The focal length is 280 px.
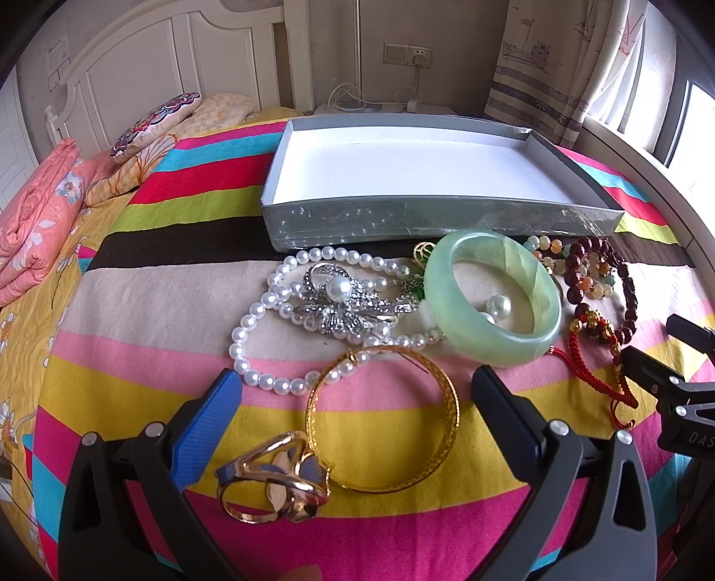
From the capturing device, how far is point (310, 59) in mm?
690

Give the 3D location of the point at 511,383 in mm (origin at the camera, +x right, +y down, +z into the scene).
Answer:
(73, 42, 110)

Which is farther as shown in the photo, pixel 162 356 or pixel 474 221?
pixel 474 221

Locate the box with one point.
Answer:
[286, 156]

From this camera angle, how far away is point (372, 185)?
196 millimetres

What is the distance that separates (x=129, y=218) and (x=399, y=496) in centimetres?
30.6

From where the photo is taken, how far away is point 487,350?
0.342 feet

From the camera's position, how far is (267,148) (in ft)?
0.850

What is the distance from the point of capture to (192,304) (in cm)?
13.9

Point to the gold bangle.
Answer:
(382, 419)

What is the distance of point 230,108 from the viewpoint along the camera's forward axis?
0.684m

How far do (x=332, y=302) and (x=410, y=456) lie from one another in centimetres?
7.5

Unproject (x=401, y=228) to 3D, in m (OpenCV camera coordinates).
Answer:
(0.025, -0.037, 0.150)

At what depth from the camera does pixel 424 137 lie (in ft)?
0.838

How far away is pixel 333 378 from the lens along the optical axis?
0.112 metres

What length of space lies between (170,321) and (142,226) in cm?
12.9

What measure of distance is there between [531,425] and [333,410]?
0.249 ft

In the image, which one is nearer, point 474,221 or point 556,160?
point 474,221

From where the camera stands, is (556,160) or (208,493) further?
(556,160)
